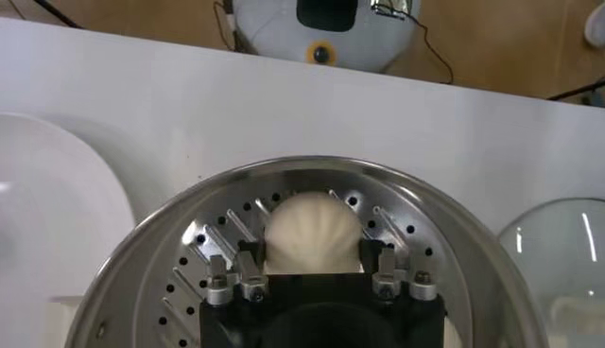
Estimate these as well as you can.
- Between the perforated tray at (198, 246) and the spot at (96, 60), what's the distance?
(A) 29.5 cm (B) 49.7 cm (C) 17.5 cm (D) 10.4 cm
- (A)
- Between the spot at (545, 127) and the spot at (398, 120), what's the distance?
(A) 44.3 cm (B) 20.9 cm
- (B)
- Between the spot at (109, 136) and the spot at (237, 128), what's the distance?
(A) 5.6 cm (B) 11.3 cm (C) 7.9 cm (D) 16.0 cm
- (D)
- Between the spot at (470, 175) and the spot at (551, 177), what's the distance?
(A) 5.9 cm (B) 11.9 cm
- (B)
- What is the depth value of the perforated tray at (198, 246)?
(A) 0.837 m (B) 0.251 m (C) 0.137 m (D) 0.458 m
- (B)
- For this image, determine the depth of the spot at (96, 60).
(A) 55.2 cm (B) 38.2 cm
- (B)
